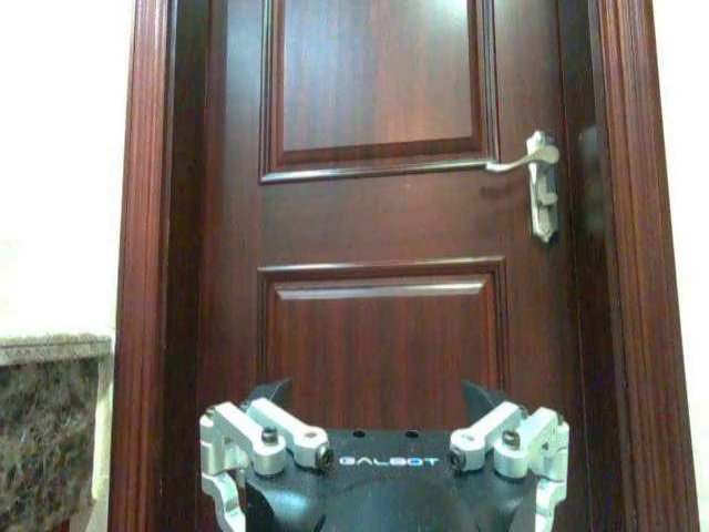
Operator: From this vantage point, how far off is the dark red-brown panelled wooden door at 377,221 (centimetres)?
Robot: 66.8
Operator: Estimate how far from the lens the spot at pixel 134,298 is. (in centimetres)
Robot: 59.0
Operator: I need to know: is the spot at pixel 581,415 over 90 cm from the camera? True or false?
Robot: false
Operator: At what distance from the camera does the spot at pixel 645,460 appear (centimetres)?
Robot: 47.8
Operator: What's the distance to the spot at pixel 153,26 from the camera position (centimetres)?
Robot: 63.5
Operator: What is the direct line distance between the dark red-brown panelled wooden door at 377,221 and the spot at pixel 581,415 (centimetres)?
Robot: 41.9
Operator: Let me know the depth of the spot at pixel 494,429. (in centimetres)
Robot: 13.6
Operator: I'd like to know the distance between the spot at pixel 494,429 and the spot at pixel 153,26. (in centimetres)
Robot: 74.9
